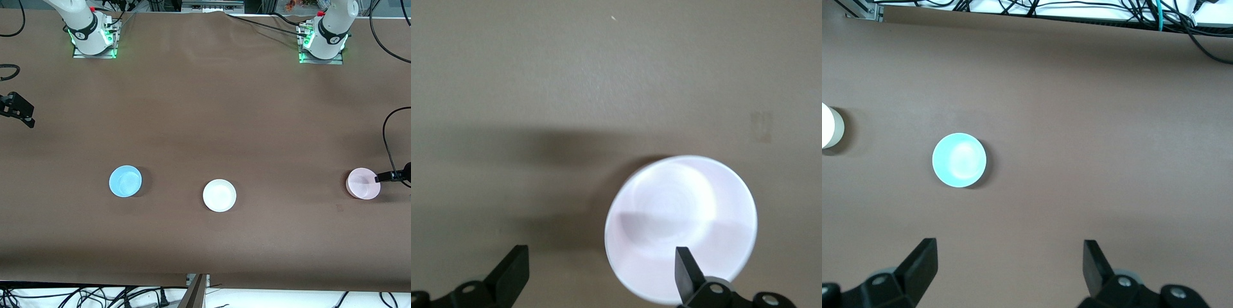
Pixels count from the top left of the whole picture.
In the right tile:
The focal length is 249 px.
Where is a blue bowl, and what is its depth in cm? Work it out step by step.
Pixel: (959, 160)
Opposite edges: (940, 141), (978, 179)
Apparent size = √((978 - 940)² + (179 - 141)²) = 54 px
Physical size ≈ 12.1 cm
Distance = focal length × physical size / apparent size = 249 × 12.1 / 54 = 55.8 cm
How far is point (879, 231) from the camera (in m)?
0.58
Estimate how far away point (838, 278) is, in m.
0.57
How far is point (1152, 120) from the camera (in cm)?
57.7
